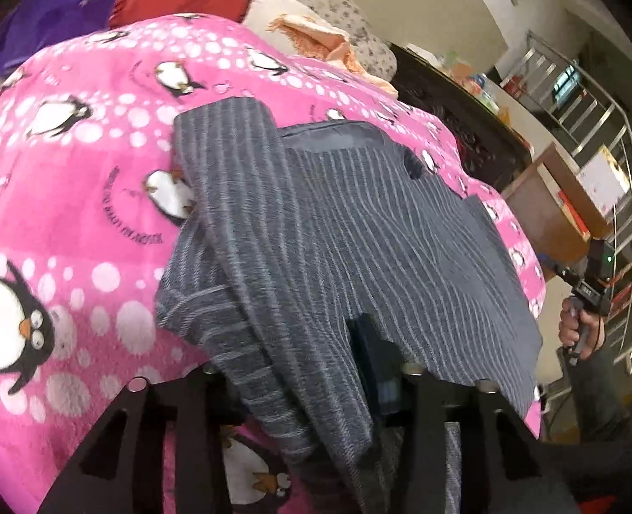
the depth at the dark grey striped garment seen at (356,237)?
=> It's about 6.2 inches away.
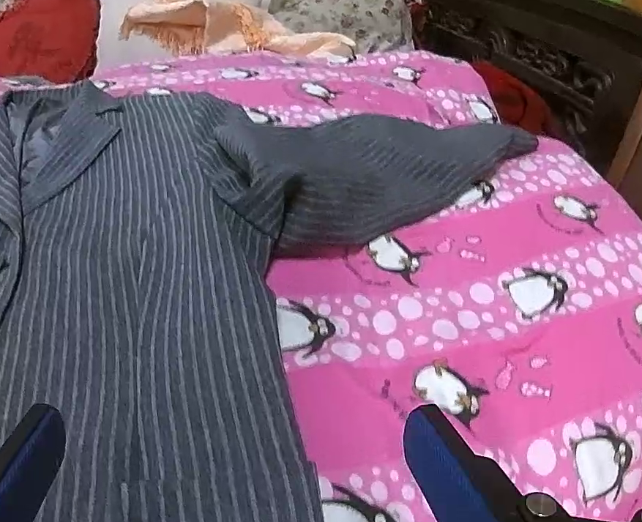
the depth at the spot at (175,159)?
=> It's about 14.9 inches away.
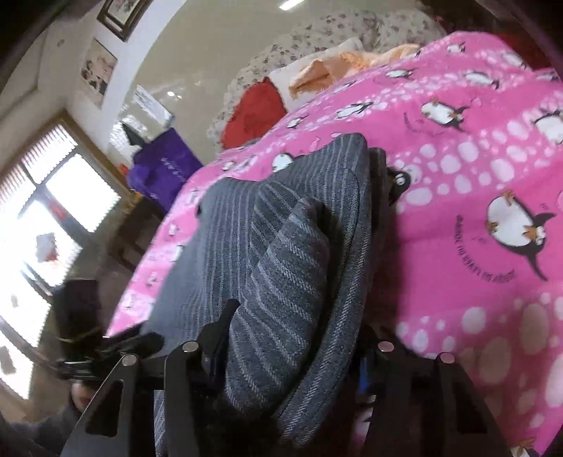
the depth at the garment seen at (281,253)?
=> It's about 3.7 inches away.
